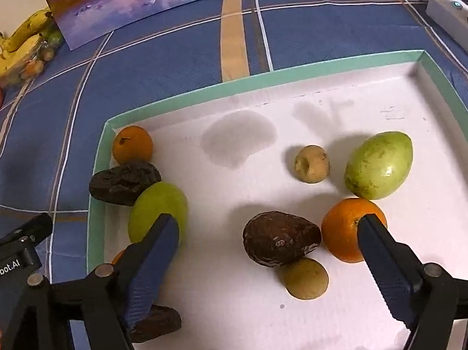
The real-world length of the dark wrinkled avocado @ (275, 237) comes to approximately 44 mm.
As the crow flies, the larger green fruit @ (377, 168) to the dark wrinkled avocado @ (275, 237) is 70 mm.
